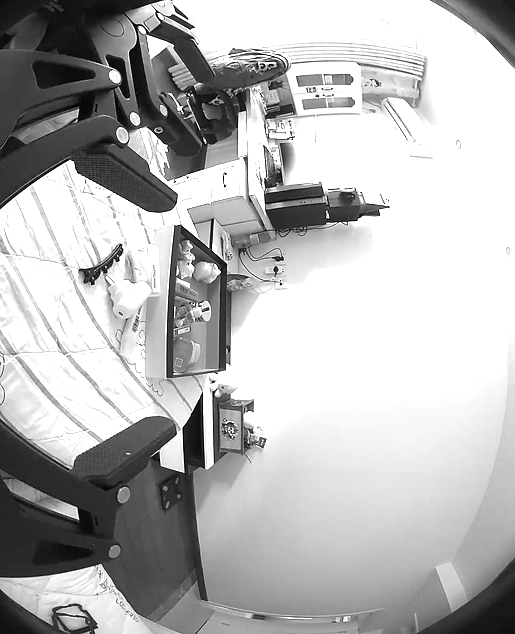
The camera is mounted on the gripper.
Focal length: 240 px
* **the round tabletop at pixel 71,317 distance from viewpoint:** 251 millimetres
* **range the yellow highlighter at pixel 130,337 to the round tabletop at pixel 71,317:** 107 millimetres
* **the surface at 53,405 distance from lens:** 206 millimetres
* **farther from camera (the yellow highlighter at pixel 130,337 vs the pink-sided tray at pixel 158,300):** The pink-sided tray
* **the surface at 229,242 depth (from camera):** 1518 millimetres
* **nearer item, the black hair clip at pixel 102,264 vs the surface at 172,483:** The black hair clip at pixel 102,264
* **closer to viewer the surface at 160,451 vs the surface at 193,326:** The surface at 193,326
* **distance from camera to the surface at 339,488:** 1232 millimetres
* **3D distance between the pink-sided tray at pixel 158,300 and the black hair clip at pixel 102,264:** 125 millimetres
